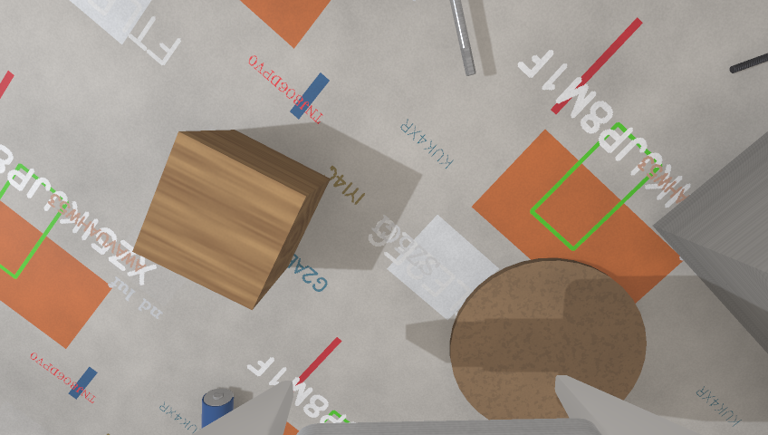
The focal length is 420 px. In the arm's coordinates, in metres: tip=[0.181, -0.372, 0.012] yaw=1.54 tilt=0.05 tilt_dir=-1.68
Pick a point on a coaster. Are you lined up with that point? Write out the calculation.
Coaster: at (544, 338)
Going straight down, the gripper lands at: (419, 324)
Gap right in the image ≈ 0.056 m
Gap up in the image ≈ -0.004 m
Image right, in the arm's axes = (cos(yaw), sin(yaw)) = (cos(1.54), sin(1.54)) = (0.031, 1.000)
Image up, in the arm's axes = (-sin(yaw), cos(yaw)) = (-1.000, 0.031)
Move = gap right × image right + gap up × image up = 0.056 × (0.031, 1.000) + (-0.004) × (-1.000, 0.031) = (0.006, 0.056) m
Goal = tip + move = (0.181, -0.372) + (0.006, 0.056) = (0.187, -0.316) m
Length of the move = √(0.006² + 0.056²) = 0.056 m
Lined up (within 0.02 m)? 0.056 ≥ 0.02, so no
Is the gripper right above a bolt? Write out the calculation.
Bolt: at (749, 63)
Going straight down, the gripper lands at: (419, 324)
Gap right in the image ≈ 0.127 m
Gap up in the image ≈ 0.112 m
Image right, in the arm's axes = (cos(yaw), sin(yaw)) = (cos(1.54), sin(1.54)) = (0.031, 1.000)
Image up, in the arm's axes = (-sin(yaw), cos(yaw)) = (-1.000, 0.031)
Move = gap right × image right + gap up × image up = 0.127 × (0.031, 1.000) + 0.112 × (-1.000, 0.031) = (-0.108, 0.130) m
Goal = tip + move = (0.181, -0.372) + (-0.108, 0.130) = (0.073, -0.242) m
Length of the move = √((-0.108)² + 0.130²) = 0.169 m
Lined up (within 0.02 m)? 0.169 ≥ 0.02, so no
